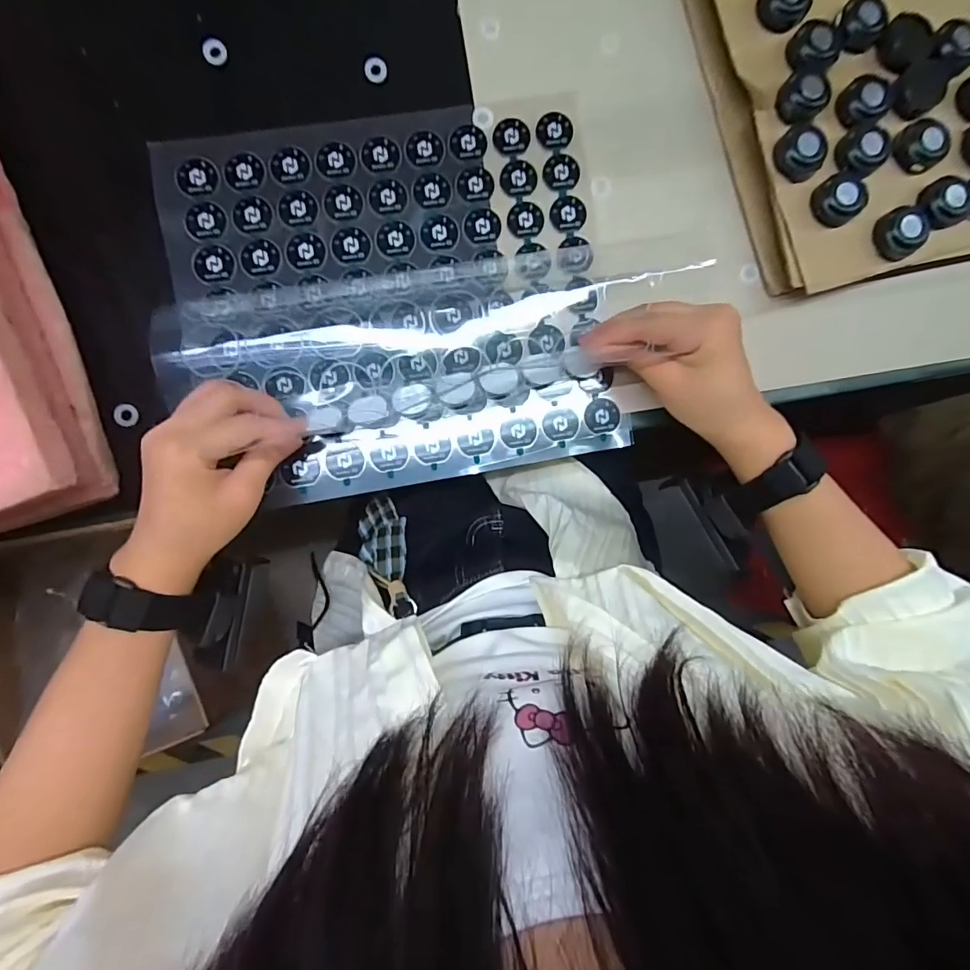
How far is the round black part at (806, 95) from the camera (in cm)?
29.4
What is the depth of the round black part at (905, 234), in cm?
29.8
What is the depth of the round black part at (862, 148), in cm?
29.6
